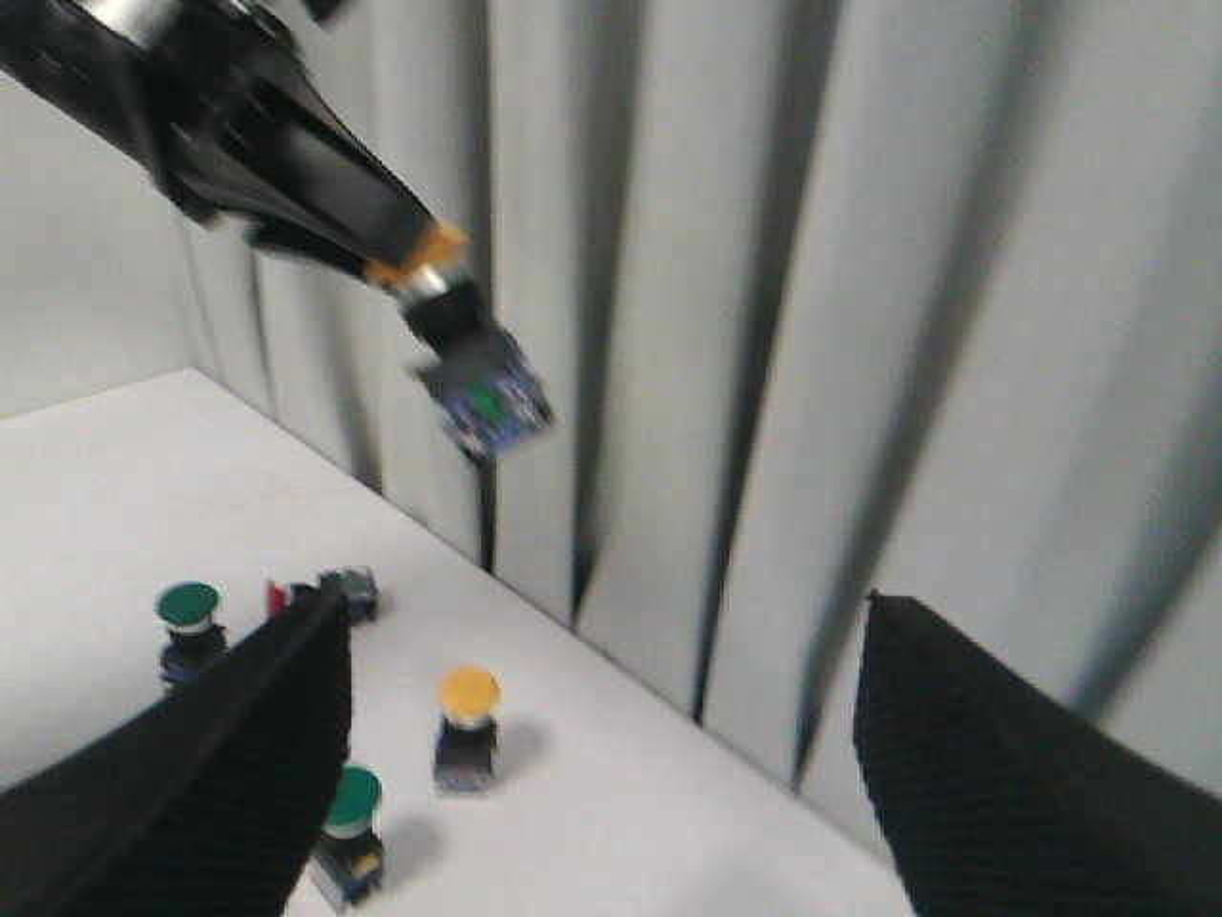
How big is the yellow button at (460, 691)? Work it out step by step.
Actual size ≈ 3.6 cm
Edges: (440, 691), (499, 691)
Size in the image = 499 - 440 = 59 px
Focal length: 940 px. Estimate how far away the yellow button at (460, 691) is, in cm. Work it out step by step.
Distance = focal length × actual size / size in the image = 940 × 3.6 / 59 = 57.4 cm
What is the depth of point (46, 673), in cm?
64.4
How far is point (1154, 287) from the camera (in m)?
0.376
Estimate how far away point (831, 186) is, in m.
0.436
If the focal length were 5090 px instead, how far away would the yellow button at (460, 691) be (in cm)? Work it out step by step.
Distance = focal length × actual size / size in the image = 5090 × 3.6 / 59 = 310.6 cm
